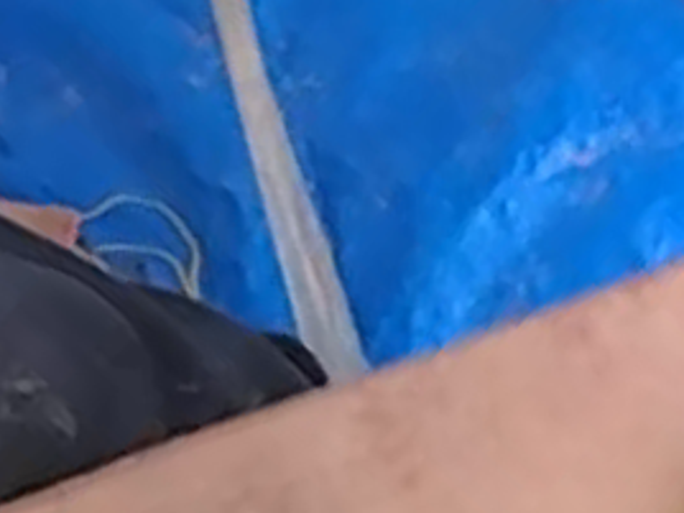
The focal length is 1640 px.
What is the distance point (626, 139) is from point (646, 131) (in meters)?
0.019

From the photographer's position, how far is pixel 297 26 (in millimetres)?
1437

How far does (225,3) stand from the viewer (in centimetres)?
144.2

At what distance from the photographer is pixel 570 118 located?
1410 millimetres

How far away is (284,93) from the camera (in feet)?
4.653

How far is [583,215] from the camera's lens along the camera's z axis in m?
1.387

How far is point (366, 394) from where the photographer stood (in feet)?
2.045

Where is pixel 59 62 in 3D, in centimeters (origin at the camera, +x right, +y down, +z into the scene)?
(-24.0, -16.7, 141.2)

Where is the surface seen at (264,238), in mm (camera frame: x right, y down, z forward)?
(-64, -16, 1376)

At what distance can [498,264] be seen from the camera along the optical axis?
1.379m

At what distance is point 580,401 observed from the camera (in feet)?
2.031

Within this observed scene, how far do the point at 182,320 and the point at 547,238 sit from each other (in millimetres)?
479

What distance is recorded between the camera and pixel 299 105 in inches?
55.74

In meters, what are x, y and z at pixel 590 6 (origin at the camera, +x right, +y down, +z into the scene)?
(0.222, -0.223, 1.443)

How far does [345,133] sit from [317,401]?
80.1cm

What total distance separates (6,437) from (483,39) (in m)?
0.801
